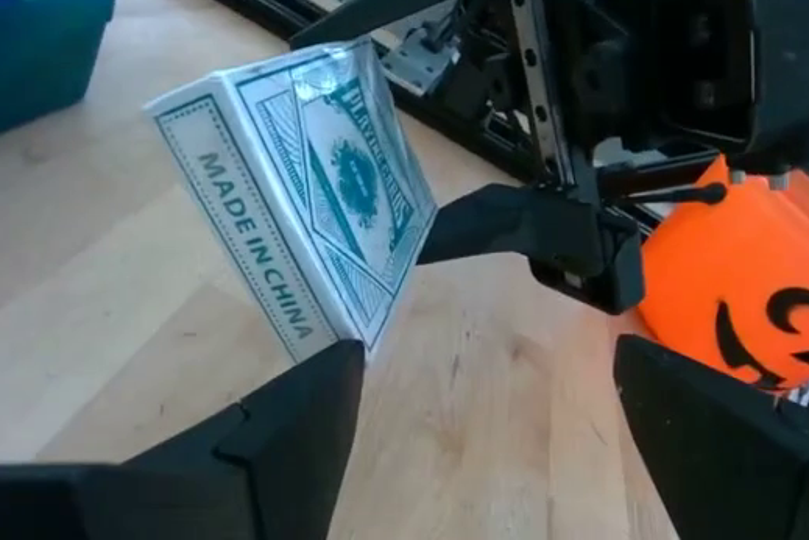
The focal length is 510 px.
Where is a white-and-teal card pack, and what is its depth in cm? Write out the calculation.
Location: (282, 128)
Opposite edges: (253, 64), (378, 341)
Size in pixels = sqrt((378 - 253)^2 + (341 - 64)^2) = 304 px
True size: about 6.3 cm
Distance = focal length * true size / size in pixels = 510 * 6.3 / 304 = 10.6 cm
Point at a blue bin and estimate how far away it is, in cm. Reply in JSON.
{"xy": [19, 25], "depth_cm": 19.9}
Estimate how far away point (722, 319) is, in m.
0.335
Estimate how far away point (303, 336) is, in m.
0.106
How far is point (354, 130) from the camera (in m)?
0.132
